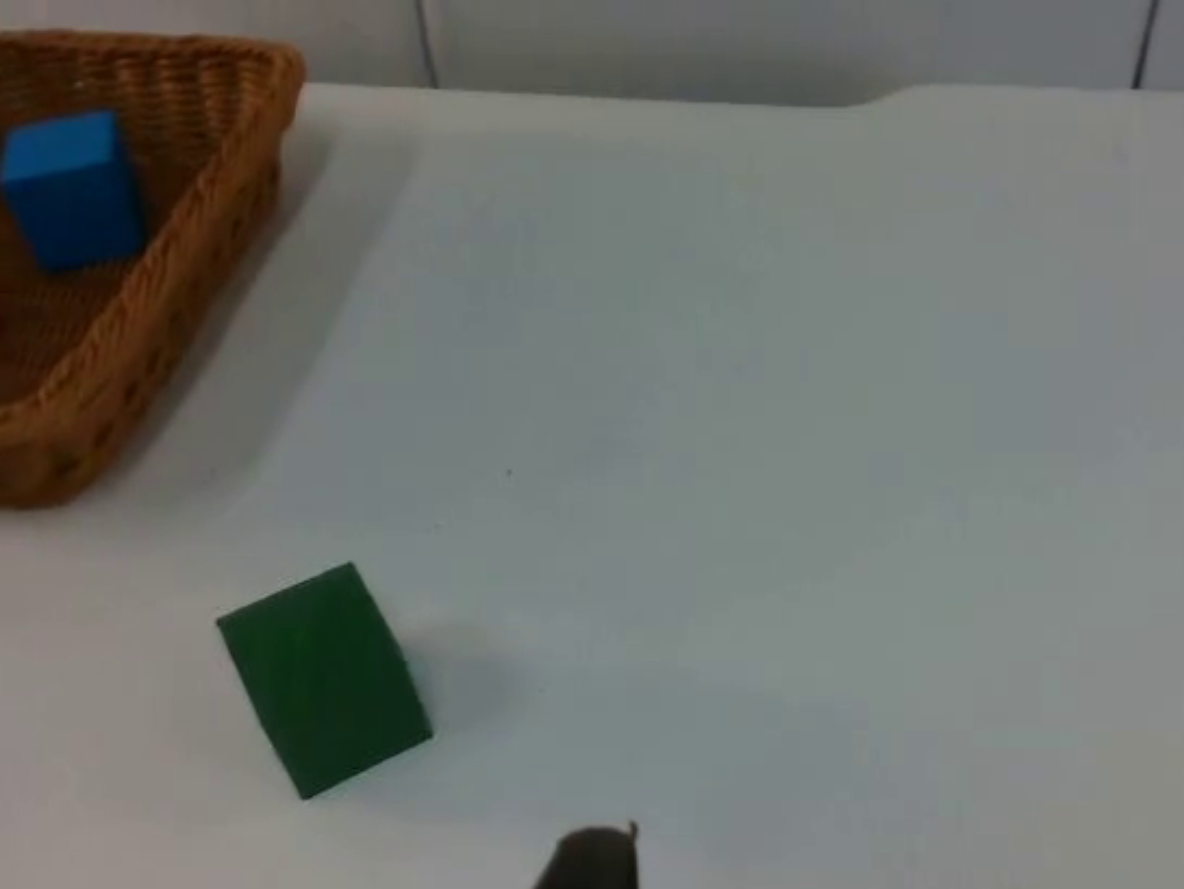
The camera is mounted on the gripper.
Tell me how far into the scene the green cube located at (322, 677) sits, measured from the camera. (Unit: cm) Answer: That's 43.2 cm.
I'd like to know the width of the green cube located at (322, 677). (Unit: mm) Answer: That'd be about 49 mm.
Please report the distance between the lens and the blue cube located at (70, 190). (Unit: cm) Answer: The camera is 61.7 cm from the blue cube located at (70, 190).
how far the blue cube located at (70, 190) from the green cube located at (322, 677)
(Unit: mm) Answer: It's about 325 mm.
